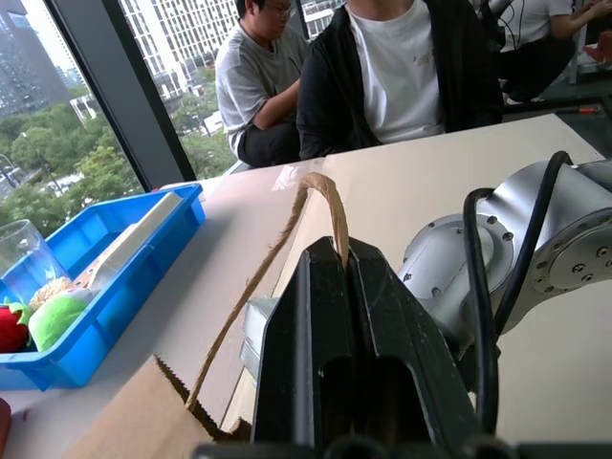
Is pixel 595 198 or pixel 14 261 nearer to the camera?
pixel 595 198

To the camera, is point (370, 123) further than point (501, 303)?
Yes

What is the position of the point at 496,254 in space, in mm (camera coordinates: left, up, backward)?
(-91, -11, -180)

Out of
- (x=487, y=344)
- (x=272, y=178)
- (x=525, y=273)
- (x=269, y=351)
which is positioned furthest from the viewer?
(x=272, y=178)

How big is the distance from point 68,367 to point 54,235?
0.317 meters

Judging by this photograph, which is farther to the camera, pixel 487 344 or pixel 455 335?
pixel 455 335

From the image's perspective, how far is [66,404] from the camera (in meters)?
0.379

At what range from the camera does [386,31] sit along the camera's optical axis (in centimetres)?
85.9

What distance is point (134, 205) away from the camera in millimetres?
663

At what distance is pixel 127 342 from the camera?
1.412 feet

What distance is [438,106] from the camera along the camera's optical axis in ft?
2.923

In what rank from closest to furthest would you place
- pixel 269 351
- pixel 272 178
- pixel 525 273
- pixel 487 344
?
pixel 269 351 < pixel 487 344 < pixel 525 273 < pixel 272 178

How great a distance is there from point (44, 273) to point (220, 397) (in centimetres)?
31.9

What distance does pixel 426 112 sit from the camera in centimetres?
89.4

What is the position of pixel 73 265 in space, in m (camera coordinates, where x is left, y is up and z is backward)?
(0.389, -0.057, -0.625)

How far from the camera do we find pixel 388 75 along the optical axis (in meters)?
0.879

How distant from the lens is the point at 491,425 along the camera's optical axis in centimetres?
9.5

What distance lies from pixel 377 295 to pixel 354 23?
94.0cm

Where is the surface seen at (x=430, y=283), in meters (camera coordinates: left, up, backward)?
(-0.059, -0.025, -0.179)

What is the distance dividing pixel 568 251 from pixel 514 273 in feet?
0.098

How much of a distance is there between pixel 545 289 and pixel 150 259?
453 millimetres

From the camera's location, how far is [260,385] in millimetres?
60

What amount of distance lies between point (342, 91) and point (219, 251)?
0.539 metres
